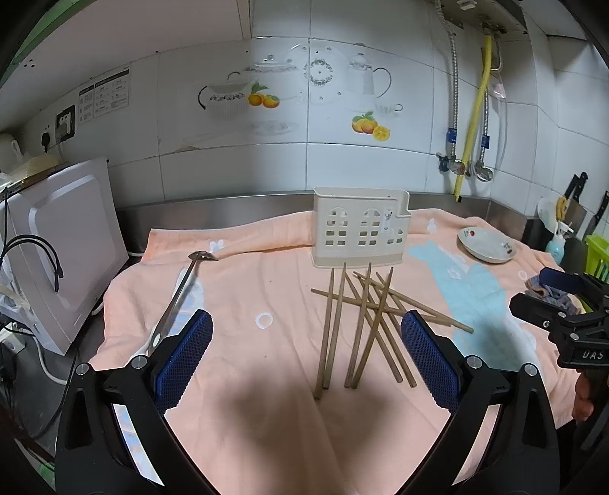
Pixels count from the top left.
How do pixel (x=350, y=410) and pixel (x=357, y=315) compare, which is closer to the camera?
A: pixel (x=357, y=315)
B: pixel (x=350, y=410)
B
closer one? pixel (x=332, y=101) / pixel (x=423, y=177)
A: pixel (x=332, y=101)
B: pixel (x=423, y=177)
A
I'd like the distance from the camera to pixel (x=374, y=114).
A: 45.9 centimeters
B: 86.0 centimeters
A
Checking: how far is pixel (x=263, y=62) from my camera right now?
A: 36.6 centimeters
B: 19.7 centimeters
A
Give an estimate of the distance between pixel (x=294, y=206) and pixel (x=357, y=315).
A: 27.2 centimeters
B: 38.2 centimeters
A
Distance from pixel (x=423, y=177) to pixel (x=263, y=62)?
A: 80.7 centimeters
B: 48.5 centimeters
B
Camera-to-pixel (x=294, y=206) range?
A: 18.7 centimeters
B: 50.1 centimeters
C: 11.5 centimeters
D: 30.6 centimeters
B
